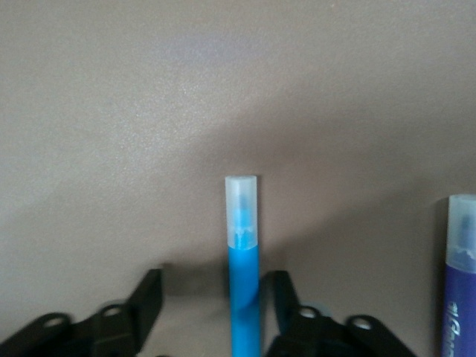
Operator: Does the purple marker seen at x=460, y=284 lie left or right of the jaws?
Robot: right
